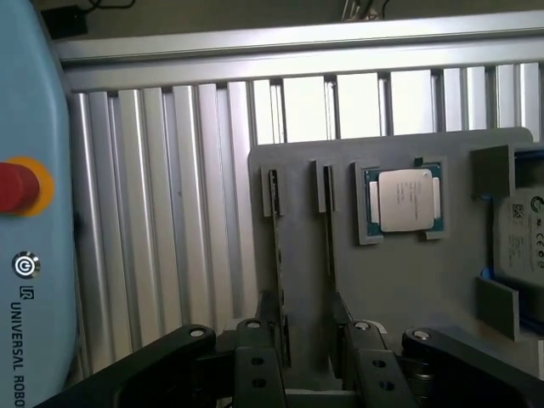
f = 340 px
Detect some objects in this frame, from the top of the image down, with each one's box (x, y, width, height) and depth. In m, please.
gray plastic tray: [249, 128, 293, 260], 0.246 m
silver CPU processor: [369, 168, 72, 64], 0.229 m

